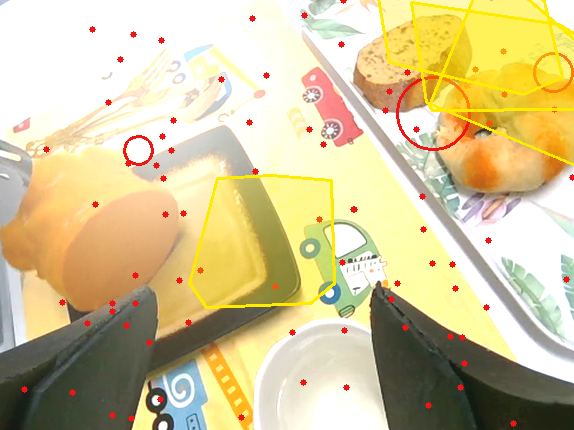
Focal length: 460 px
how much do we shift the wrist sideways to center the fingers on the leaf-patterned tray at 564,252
21.0 cm right
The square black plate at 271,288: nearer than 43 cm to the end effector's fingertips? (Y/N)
Y
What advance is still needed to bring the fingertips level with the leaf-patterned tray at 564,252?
12.6 cm
